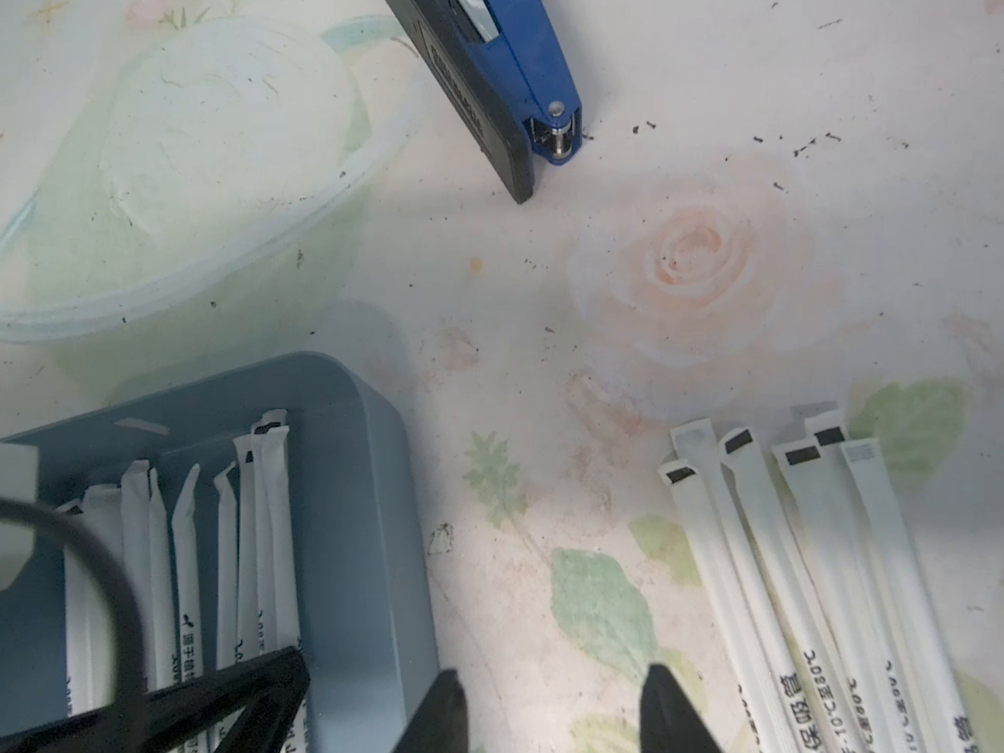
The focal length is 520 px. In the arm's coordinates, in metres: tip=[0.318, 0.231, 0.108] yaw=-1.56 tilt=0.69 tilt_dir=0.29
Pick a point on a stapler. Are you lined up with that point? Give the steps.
Stapler: at (498, 54)
Spot straight below the gripper: (599, 595)
Offset right in the picture ≈ -0.034 m
Offset up in the picture ≈ 0.192 m
Picture right, in the arm's axes = (cos(yaw), sin(yaw)) = (cos(-1.56), sin(-1.56)) = (0.011, -1.000)
Picture up, in the arm's axes = (-sin(yaw), cos(yaw)) = (1.000, 0.011)
Move = offset right · picture right + offset up · picture up = -0.034 · (0.011, -1.000) + 0.192 · (1.000, 0.011) = (0.192, 0.036) m
Target = tip + move = (0.318, 0.231) + (0.192, 0.036) = (0.510, 0.267) m
Distance to move = √(0.192² + 0.036²) = 0.195 m
Lined up (within 0.02 m)? 0.195 ≥ 0.02, so no
